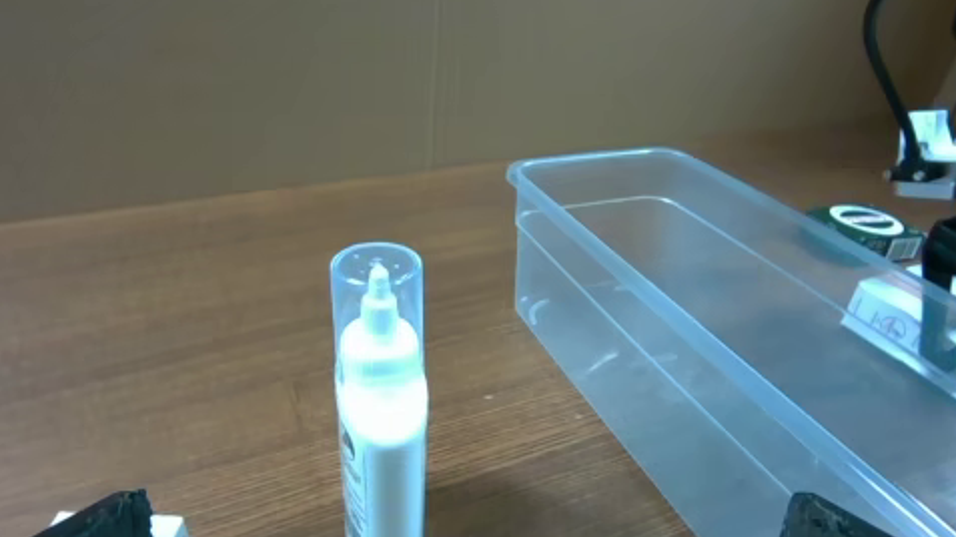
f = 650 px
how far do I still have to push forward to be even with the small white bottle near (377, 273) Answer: About 4.6 in, forward only.
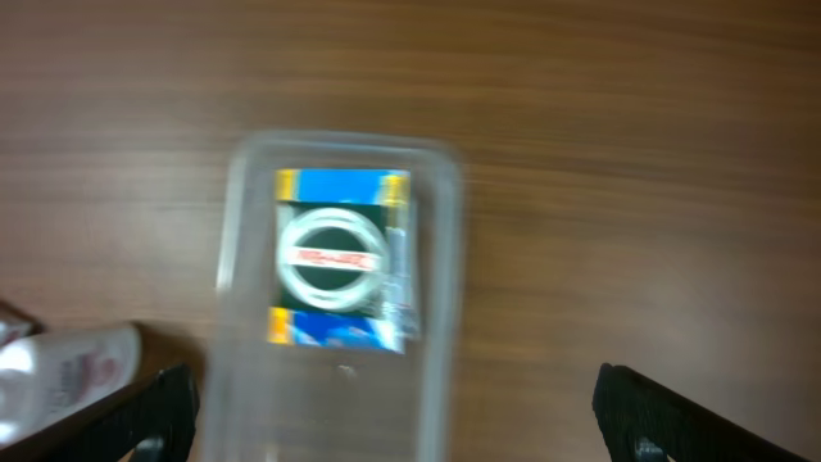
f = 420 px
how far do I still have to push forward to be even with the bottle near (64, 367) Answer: About 5.0 in, forward only.
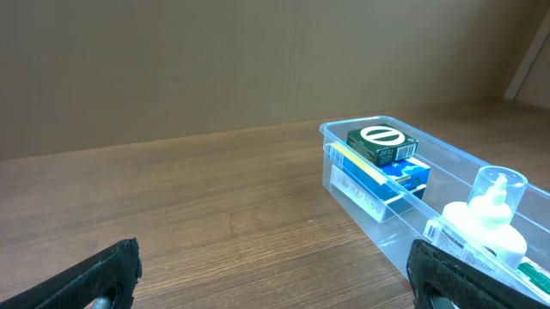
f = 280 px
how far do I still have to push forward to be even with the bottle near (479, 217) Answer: About 4.1 in, forward only.
